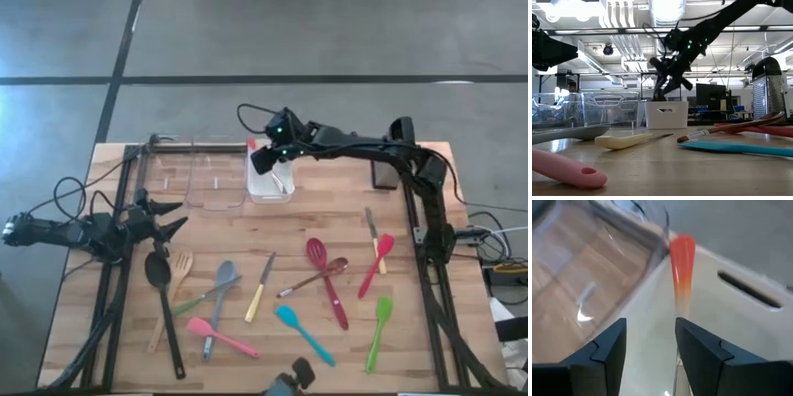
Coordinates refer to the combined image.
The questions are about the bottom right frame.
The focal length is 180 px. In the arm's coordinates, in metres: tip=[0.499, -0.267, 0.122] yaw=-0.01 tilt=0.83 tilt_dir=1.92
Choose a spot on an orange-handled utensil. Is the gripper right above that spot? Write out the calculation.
Orange-handled utensil: at (682, 265)
Going straight down, the gripper lands at: (681, 349)
Gap right in the image: about 0.017 m
Gap up in the image: about 0.062 m
Image right, in the arm's axes = (cos(yaw), sin(yaw)) = (cos(-0.01), sin(-0.01)) = (1.000, -0.010)
Image up, in the arm's axes = (-sin(yaw), cos(yaw)) = (0.010, 1.000)
Move = gap right * image right + gap up * image up = 0.017 * (1.000, -0.010) + 0.062 * (0.010, 1.000) = (0.018, 0.062) m
Goal = tip + move = (0.499, -0.267) + (0.018, 0.062) = (0.517, -0.205) m
Length of the move = sqrt(0.018^2 + 0.062^2) = 0.065 m
Lined up (within 0.02 m)? 0.065 >= 0.02, so no
